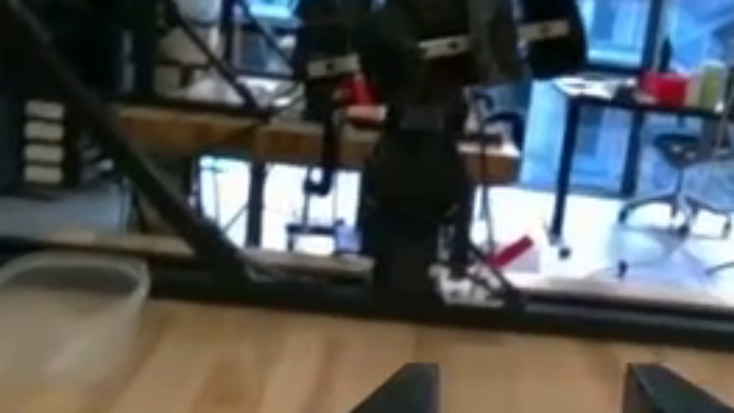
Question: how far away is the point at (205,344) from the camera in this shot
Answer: 68.1 cm

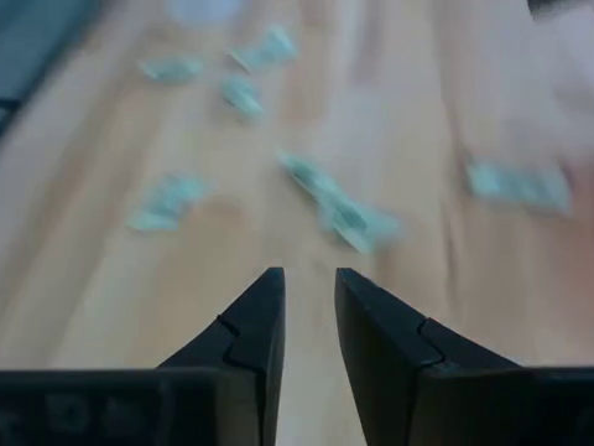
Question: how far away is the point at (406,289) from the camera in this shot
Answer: 24.0 cm

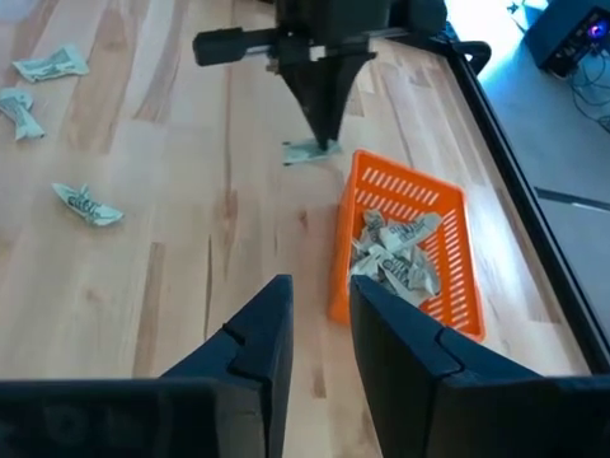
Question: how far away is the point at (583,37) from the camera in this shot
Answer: 305.6 cm

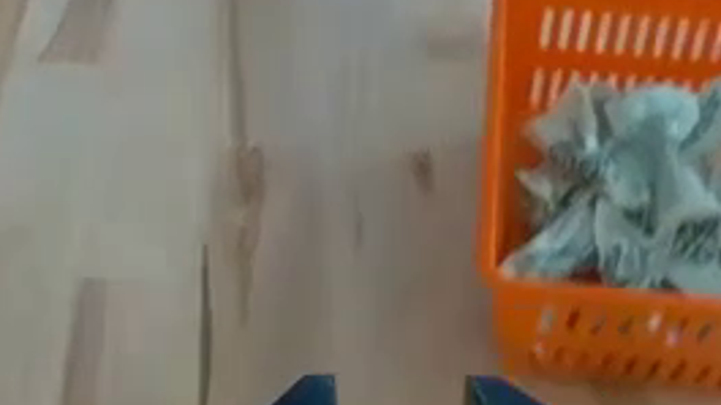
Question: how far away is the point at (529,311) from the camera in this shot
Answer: 24.3 cm

